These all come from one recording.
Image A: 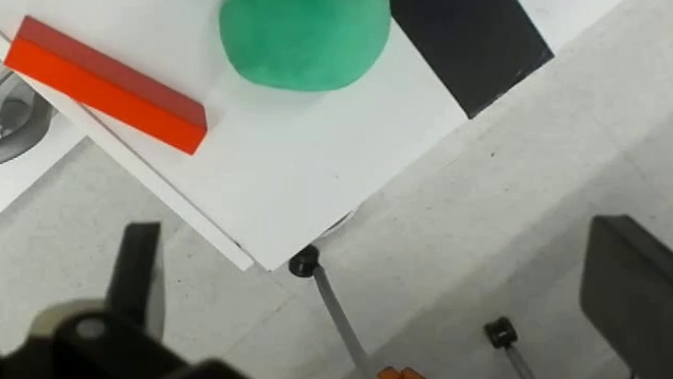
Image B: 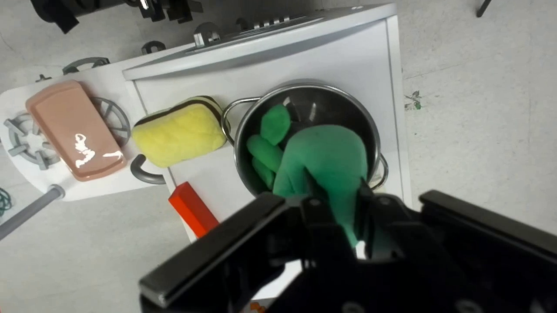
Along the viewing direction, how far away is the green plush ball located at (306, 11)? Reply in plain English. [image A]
That's 11.3 inches.
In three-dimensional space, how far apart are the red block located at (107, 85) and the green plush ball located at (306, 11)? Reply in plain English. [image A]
Close to 3.6 inches.
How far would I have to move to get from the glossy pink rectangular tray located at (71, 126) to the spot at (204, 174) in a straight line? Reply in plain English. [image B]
I'd say 21.4 inches.
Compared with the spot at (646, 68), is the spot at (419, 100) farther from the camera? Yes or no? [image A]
no
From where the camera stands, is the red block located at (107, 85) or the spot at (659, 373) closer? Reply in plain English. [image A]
Looks like the spot at (659, 373).
